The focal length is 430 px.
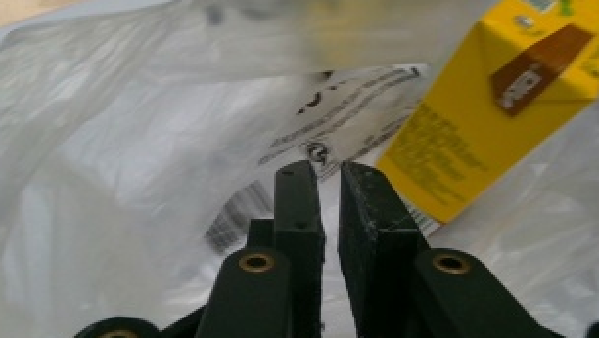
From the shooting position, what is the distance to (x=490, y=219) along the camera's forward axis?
0.223m

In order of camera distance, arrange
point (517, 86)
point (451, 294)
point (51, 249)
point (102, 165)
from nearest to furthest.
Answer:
point (451, 294)
point (517, 86)
point (51, 249)
point (102, 165)

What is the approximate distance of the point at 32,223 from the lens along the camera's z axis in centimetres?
17.1

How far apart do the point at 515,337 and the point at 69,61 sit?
0.219m

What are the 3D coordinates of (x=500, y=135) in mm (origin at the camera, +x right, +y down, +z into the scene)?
(67, -11, 145)

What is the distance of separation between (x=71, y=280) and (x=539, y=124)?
178 mm

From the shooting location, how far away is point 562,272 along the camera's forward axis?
0.215m

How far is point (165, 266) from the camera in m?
0.176

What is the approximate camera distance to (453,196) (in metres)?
0.174

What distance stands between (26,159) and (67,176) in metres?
0.021

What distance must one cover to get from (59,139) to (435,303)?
18.4 cm

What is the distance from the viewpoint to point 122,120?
20.0cm

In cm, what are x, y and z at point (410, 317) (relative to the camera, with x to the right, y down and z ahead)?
(2.1, 2.8, 7.9)

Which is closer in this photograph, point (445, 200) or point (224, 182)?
point (445, 200)

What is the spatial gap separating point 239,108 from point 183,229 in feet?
0.218

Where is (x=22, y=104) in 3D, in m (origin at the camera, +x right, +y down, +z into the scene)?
(-0.128, -0.030, 0.192)

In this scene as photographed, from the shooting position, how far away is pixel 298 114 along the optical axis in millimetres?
219

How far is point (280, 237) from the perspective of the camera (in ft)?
0.264

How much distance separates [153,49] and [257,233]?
0.518ft

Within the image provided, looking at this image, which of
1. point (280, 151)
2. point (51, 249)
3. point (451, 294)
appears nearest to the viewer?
point (451, 294)

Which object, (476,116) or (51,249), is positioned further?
(51,249)

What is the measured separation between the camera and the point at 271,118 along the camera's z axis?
215 millimetres

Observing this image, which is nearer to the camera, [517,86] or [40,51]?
[517,86]
